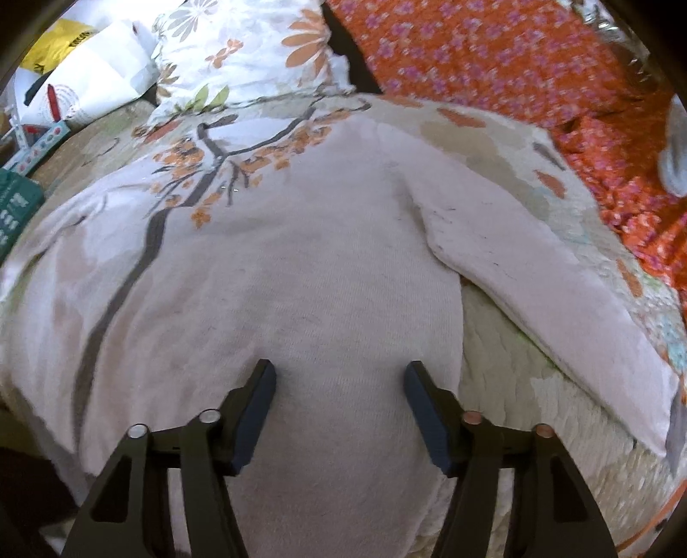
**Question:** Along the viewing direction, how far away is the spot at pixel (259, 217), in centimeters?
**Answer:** around 16.8 centimeters

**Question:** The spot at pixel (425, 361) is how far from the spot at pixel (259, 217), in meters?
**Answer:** around 0.136 meters

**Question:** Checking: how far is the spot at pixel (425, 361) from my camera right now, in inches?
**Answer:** around 4.7 inches

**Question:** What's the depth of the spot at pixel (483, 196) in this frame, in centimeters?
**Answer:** around 20.3 centimeters

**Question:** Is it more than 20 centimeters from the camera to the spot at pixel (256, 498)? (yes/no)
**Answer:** no

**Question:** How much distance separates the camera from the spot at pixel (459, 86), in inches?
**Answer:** around 14.6 inches

